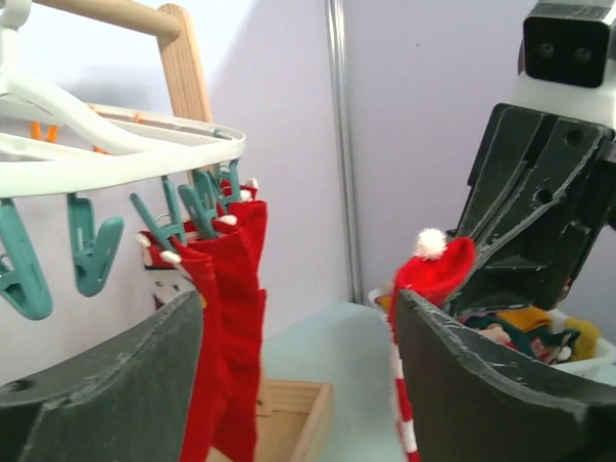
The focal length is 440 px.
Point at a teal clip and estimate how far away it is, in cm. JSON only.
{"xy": [95, 250], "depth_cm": 24.5}
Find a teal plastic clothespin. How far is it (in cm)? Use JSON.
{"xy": [200, 194], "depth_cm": 35.3}
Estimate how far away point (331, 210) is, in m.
1.03
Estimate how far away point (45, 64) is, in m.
0.56
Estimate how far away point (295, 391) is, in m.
0.67
